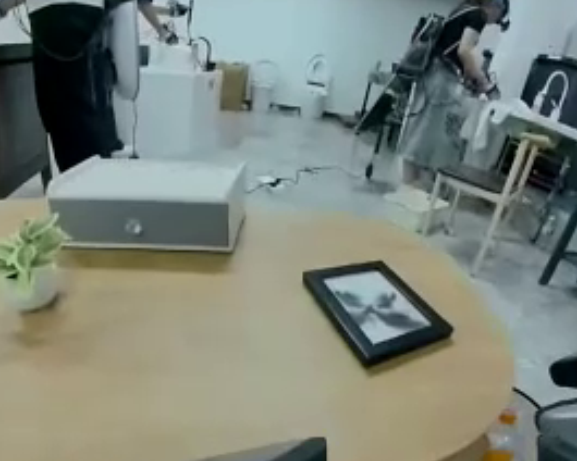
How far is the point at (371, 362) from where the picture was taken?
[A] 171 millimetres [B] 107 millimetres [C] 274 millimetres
C

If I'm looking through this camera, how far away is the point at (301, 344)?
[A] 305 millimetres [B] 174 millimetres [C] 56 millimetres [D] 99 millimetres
A

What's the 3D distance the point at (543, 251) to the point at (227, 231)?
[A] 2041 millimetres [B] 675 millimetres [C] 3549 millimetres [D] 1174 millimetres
A

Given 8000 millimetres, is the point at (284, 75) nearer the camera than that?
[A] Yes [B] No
A

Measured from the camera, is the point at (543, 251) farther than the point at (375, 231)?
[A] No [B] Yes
B

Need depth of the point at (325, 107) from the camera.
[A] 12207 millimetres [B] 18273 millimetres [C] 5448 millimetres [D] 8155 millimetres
C

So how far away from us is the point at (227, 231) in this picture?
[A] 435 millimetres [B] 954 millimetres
A

